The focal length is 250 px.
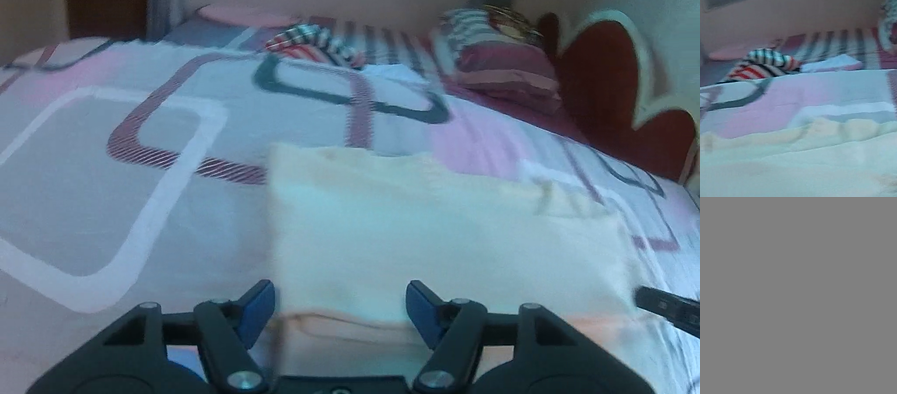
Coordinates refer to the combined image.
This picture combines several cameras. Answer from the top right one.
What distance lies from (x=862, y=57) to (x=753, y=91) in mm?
918

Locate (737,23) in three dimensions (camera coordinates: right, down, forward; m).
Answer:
(-0.519, -0.638, 1.982)

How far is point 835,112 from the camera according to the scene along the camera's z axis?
327 mm

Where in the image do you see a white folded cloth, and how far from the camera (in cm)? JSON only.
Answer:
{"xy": [831, 63], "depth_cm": 112.8}

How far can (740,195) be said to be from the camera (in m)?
0.230

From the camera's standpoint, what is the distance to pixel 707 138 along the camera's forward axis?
13.26 inches

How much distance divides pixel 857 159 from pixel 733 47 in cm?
179.0

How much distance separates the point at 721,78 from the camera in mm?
1408

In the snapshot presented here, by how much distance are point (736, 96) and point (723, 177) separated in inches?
8.09

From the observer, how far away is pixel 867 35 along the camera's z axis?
156.7 centimetres

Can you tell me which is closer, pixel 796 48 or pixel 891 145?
pixel 891 145

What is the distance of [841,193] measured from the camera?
20.0cm

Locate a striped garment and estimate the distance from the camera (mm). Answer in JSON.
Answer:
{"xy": [765, 61], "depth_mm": 966}

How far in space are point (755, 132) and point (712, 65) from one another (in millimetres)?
1523

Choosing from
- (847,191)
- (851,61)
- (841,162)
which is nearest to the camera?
(847,191)

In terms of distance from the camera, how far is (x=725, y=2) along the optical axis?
1946 mm

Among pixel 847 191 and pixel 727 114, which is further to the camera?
pixel 727 114

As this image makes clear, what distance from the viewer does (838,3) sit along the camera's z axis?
1784 mm

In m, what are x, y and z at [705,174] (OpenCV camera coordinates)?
(-0.113, 0.083, 0.271)
